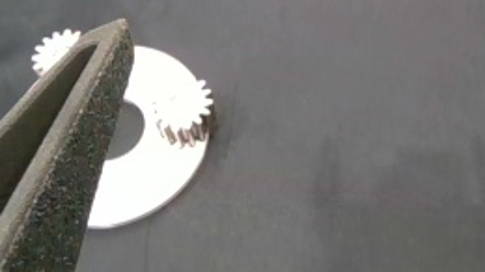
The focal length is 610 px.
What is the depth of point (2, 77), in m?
0.459
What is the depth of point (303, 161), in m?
0.425
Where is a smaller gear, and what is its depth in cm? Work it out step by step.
Pixel: (181, 110)
Edges: (158, 130), (212, 103)
Apparent size = sqrt((212 - 158)^2 + (130 - 103)^2) = 60 px
Physical size: about 4.0 cm
Distance from the camera = focal length * physical size / apparent size = 610 * 4.0 / 60 = 40.7 cm
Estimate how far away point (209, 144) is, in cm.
43.0
